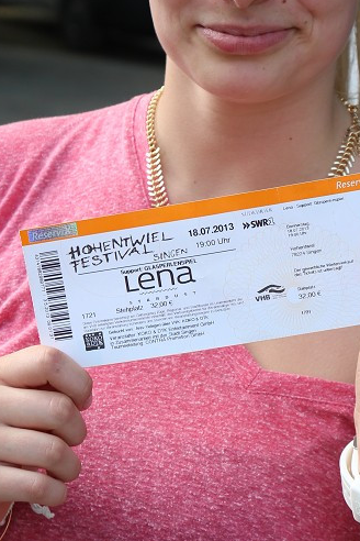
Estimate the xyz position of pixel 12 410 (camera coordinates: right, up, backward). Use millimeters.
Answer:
(-175, -146, -1369)

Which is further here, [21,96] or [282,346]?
[21,96]

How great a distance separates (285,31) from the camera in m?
1.47

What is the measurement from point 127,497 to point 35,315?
0.26 metres

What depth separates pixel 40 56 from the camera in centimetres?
1445

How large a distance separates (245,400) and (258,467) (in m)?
0.08

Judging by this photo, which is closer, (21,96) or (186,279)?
(186,279)

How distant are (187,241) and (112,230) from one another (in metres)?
0.08

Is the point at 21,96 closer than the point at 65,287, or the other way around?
the point at 65,287

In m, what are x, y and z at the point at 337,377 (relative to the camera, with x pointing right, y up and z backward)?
(0.18, -0.12, -1.50)

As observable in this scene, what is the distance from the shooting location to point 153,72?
1407cm

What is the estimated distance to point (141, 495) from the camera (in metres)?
1.51

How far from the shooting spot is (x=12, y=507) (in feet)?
5.10

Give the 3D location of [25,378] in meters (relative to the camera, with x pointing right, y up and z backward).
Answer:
(-0.16, -0.11, -1.36)

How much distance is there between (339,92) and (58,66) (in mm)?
12353

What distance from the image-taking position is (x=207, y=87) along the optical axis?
1512mm

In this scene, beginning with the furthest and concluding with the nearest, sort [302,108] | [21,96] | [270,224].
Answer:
[21,96], [302,108], [270,224]

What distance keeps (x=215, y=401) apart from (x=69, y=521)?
0.23 metres

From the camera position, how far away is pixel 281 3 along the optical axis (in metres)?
1.46

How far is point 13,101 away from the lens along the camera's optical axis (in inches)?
456

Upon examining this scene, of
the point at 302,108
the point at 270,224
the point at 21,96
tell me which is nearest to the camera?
the point at 270,224

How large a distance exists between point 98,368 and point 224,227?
29 centimetres

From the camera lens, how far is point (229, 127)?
5.32 feet
